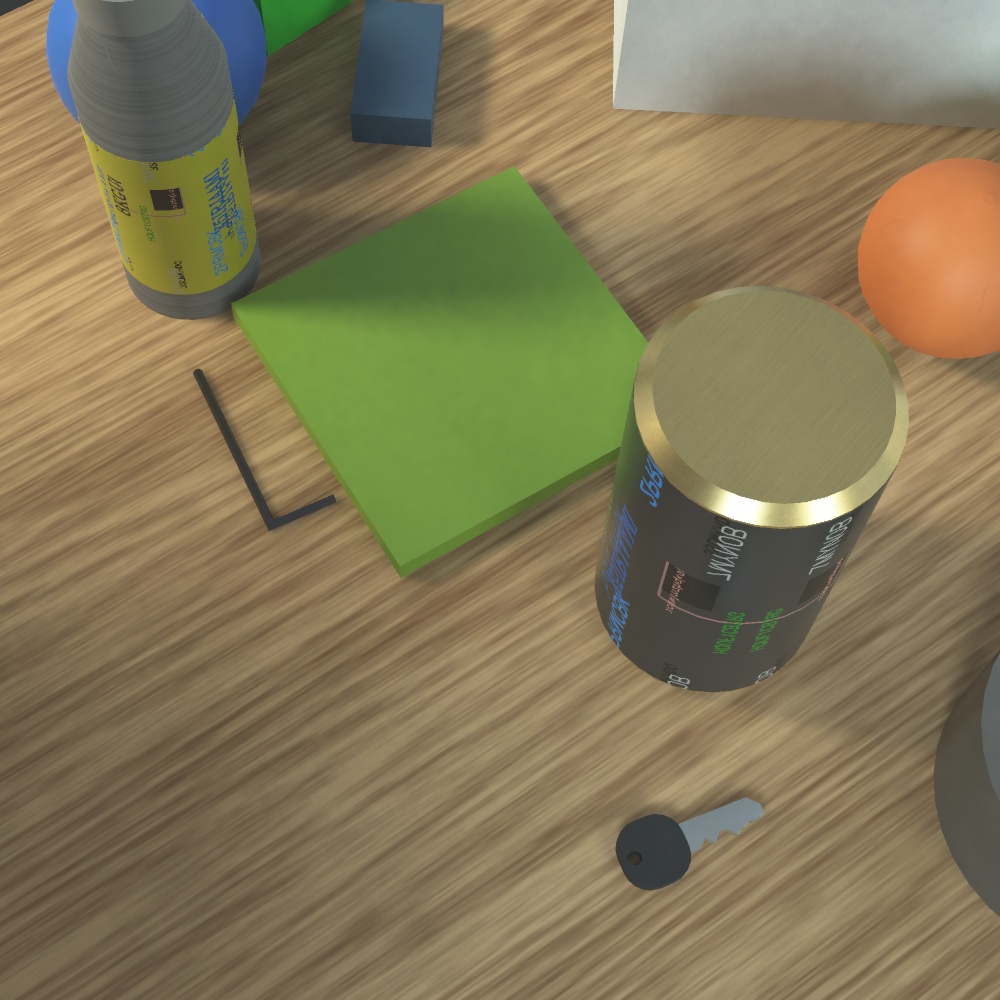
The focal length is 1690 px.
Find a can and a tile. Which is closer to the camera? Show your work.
Can: at (743, 483), depth ≈ 38.9 cm
Tile: at (451, 366), depth ≈ 53.2 cm
Compare the depths: 38.9 < 53.2
Closer to the camera: can
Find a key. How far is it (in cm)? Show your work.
Pixel: (676, 842)
Opposite edges: (620, 865), (761, 808)
Apparent size = √((761 - 620)² + (865 - 808)²) = 152 px
Real size ≈ 4.4 cm
Depth = focal length · real size / apparent size = 1690 · 4.4 / 152 = 48.9 cm
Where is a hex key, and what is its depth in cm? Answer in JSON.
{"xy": [246, 469], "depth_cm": 52.0}
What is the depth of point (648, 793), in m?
0.48
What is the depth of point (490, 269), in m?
0.55
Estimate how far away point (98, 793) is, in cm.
47.7
